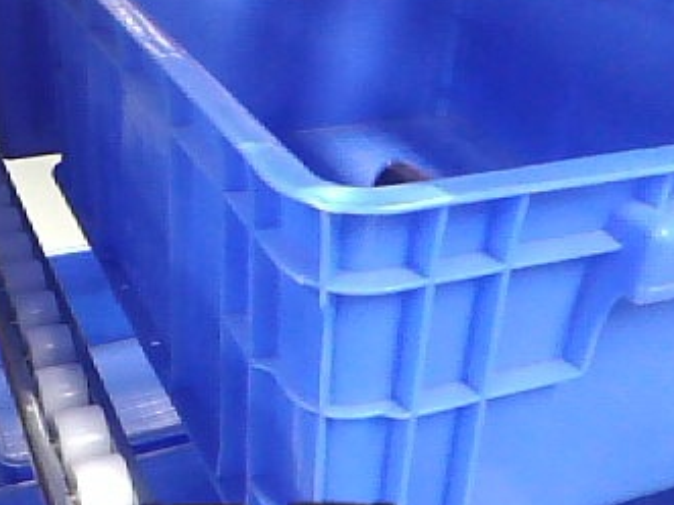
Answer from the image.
1. What's the distance to the big blue bin seen at x=536, y=275 from the camera position (metres)? Digits only.
0.325
2. Which is nearer in depth, the point at x=469, y=33 or the point at x=218, y=117?
point at x=218, y=117
3. Are the camera and the point at x=249, y=225 separated by more than 0.2 m? Write 1 for yes and 0 for no.
1
4. How far is the point at x=660, y=53 from where the picture was taken (metres)? Digits only.
0.585
5. Give the 3D distance separating the point at x=218, y=117 and the big blue bin seen at x=536, y=275. In metres, please. Digits only.
0.113
6. Estimate the camera's range to the point at x=406, y=347. In metres, please. Digits only.
0.314
7. I'm checking: the point at x=499, y=481 further than 0.2 m from the camera? Write 1 for yes and 0 for no.
1
